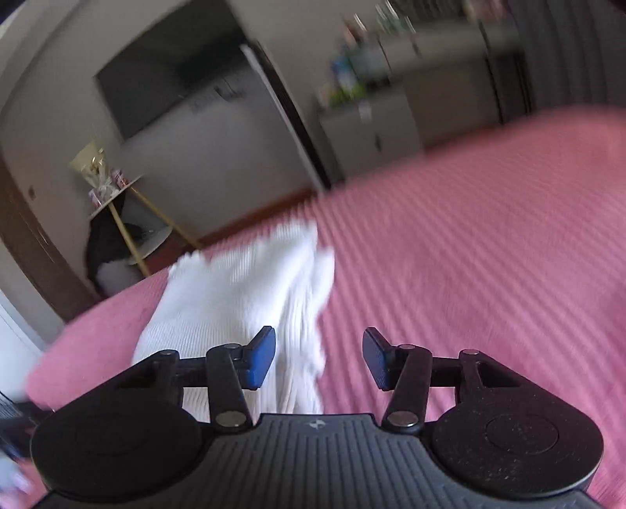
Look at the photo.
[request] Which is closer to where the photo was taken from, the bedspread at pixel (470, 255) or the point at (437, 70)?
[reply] Going with the bedspread at pixel (470, 255).
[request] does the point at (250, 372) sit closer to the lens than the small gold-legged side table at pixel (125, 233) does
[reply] yep
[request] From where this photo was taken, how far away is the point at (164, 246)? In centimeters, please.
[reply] 171.9 centimeters or so.
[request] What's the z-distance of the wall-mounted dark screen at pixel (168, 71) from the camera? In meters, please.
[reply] It's 1.205 meters away.
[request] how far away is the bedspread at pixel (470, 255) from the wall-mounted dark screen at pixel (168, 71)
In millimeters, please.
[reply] About 1753 millimeters.
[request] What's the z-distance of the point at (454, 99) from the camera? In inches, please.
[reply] 54.1 inches.
